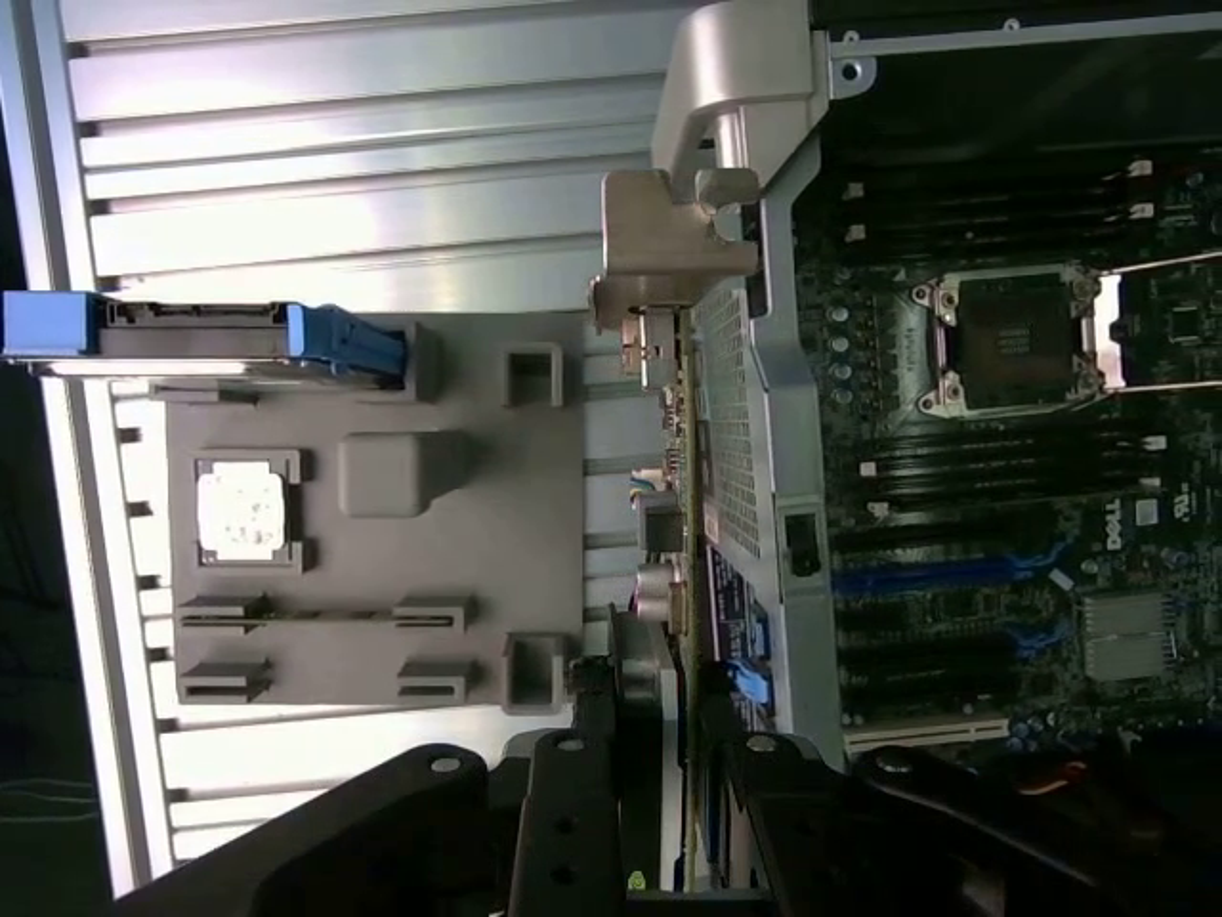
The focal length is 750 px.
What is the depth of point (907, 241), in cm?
37.6
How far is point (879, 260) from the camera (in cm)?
37.7
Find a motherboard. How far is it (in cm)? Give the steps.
Location: (1012, 319)
Edges: (1007, 163), (1029, 749)
Apparent span = √((1029 − 1007)² + (749 − 163)²) = 586 px
Actual span ≈ 30.1 cm
Depth = focal length × actual span ÷ apparent span = 750 × 30.1 ÷ 586 = 38.5 cm
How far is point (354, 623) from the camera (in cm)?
37.6
